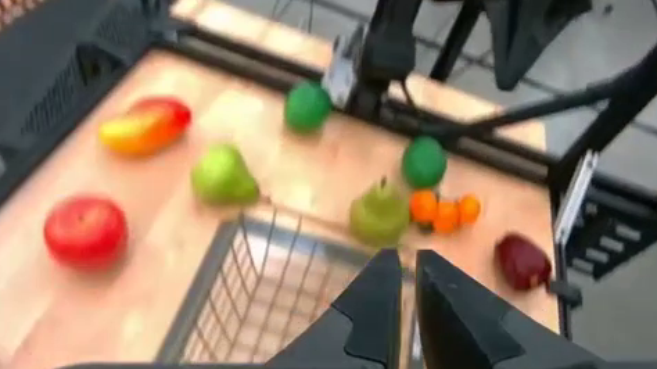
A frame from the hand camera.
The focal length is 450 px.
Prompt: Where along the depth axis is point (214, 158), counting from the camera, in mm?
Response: 578 mm

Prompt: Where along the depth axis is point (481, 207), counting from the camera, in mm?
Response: 708 mm

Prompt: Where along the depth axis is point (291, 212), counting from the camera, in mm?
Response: 629 mm

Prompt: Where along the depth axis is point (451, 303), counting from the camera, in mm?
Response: 75 mm

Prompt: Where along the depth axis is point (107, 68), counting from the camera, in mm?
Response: 701 mm

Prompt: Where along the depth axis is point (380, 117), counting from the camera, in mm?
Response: 760 mm

